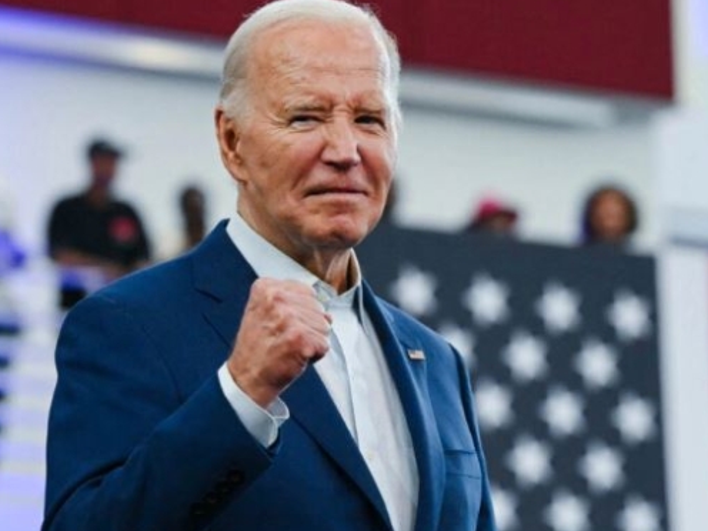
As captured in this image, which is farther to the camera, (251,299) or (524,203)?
(524,203)

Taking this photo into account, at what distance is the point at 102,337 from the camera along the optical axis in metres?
2.87

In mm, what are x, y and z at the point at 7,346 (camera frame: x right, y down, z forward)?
(-1413, 329, 10997)

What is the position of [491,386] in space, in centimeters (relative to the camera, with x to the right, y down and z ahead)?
(58, 51, 1135)

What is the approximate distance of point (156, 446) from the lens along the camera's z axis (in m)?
2.68

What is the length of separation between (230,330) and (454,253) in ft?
26.8

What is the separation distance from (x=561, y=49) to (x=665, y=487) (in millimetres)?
3163

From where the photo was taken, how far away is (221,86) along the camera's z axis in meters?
3.02

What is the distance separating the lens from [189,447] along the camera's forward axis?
2668mm

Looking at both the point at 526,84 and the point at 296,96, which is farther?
the point at 526,84

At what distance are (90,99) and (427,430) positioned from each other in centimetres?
996

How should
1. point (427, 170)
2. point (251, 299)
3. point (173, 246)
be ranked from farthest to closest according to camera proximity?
1. point (427, 170)
2. point (173, 246)
3. point (251, 299)

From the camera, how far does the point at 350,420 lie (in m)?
2.93

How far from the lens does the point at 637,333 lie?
11694 millimetres

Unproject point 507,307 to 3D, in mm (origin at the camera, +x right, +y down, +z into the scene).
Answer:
(648, 178, 11355)

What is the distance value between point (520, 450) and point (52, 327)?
207 centimetres

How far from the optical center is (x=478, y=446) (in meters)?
3.17

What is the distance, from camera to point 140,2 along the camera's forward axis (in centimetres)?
1312

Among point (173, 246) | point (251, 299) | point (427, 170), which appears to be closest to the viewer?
point (251, 299)

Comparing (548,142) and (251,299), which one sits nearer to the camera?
(251,299)

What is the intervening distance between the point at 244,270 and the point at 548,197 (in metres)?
11.2

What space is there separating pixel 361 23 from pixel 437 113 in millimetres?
11042

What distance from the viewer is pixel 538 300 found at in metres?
11.5
